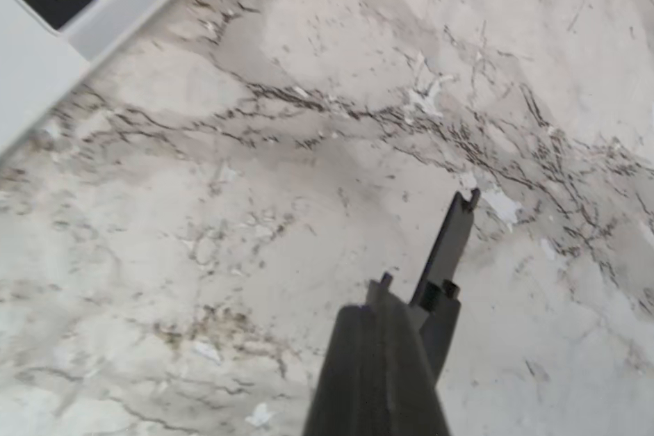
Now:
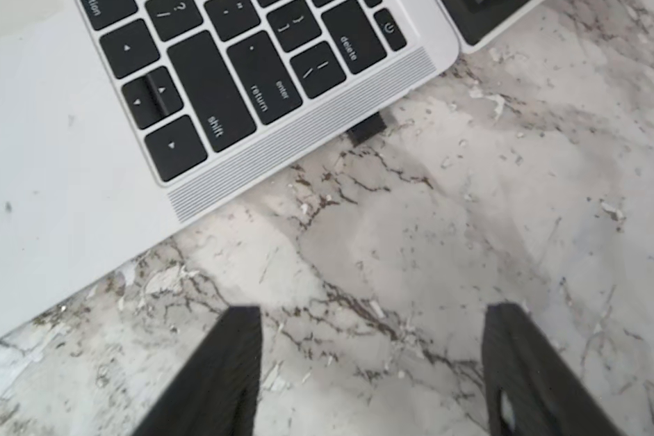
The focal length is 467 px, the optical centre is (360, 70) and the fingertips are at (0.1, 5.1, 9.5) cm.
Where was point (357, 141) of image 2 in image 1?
out of view
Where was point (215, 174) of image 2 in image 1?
[108, 12]
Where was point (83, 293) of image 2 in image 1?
[9, 159]
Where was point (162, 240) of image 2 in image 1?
[74, 89]
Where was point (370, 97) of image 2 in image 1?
out of view
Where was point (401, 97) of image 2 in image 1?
out of view
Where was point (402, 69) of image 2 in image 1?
out of view
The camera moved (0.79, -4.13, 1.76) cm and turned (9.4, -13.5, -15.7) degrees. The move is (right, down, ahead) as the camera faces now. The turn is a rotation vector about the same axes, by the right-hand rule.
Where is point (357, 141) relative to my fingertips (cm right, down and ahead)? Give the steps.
Same point in image 1: out of view, so can't triangulate
Estimated depth ~ 17.0 cm
Right of the camera ~ -0.1 cm
Down from the camera ~ 2.4 cm
Offset = (right, down, depth) - fingertips = (-0.1, 2.4, 17.0) - (0.1, 5.1, 9.5) = (-0.2, -2.7, 7.5) cm
If I closed now, would that point be between the fingertips? no
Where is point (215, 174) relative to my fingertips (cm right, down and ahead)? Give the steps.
Same point in image 1: (108, 12)
Lens distortion: small, but non-square pixels can throw off triangulation
Estimated depth ~ 15.8 cm
Right of the camera ~ -4.9 cm
Down from the camera ~ 3.3 cm
Offset = (right, down, depth) - fingertips = (-4.9, 3.3, 15.8) - (0.1, 5.1, 9.5) = (-5.0, -1.8, 6.3) cm
If I closed now, would that point be between the fingertips? no
